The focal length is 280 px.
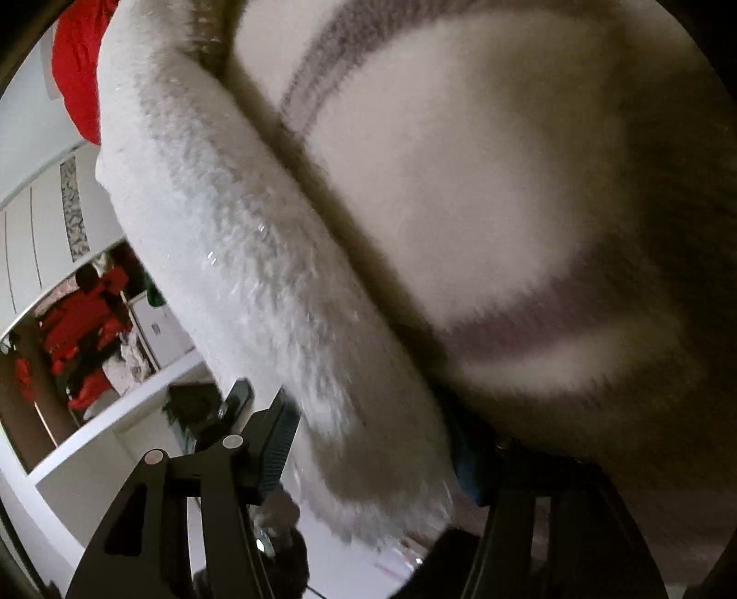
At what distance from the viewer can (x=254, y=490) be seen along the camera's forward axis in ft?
0.209

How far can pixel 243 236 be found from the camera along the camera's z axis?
0.270 ft

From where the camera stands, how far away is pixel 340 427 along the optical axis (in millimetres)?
90

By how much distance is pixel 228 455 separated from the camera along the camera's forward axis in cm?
7.2

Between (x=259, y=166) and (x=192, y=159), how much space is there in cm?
2.6

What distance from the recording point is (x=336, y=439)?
0.091 meters

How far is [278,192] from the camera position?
87mm

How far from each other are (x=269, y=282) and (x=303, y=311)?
0.014 meters

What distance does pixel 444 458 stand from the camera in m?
0.098

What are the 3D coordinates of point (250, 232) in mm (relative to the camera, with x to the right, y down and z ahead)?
(-37, -25, 82)

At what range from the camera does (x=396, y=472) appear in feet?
0.309

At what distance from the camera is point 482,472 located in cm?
7.2

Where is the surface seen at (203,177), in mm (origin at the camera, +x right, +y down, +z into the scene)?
(-57, -46, 78)

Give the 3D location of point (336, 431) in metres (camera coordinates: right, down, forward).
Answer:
(-0.011, 0.041, 0.090)
